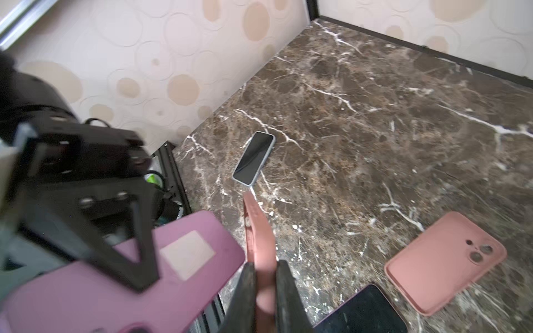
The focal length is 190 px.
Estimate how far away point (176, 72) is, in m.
0.613
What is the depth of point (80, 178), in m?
0.129
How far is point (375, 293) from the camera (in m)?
0.301
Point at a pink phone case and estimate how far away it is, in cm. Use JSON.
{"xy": [434, 268], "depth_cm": 28.6}
